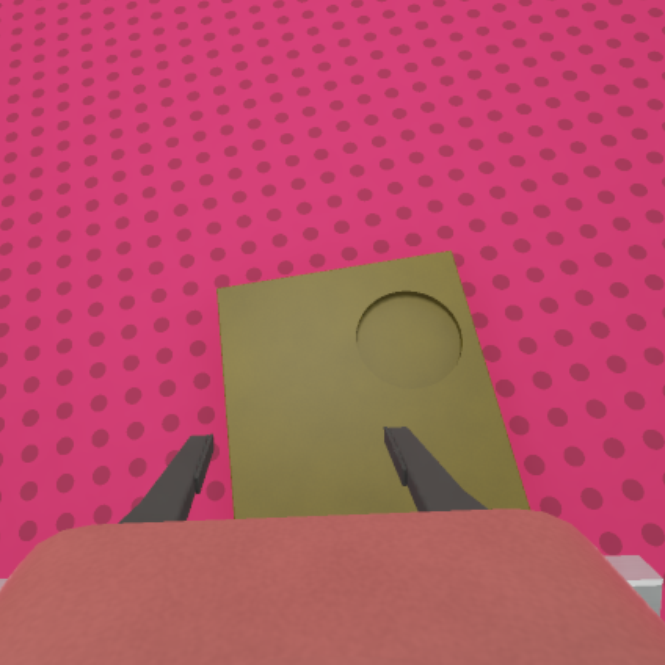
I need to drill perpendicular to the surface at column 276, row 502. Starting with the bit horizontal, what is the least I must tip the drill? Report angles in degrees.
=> 90°
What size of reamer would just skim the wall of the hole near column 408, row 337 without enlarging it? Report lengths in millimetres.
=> 43mm
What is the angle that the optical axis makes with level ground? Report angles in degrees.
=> 68°
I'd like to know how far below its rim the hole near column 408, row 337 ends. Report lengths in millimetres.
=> 4mm
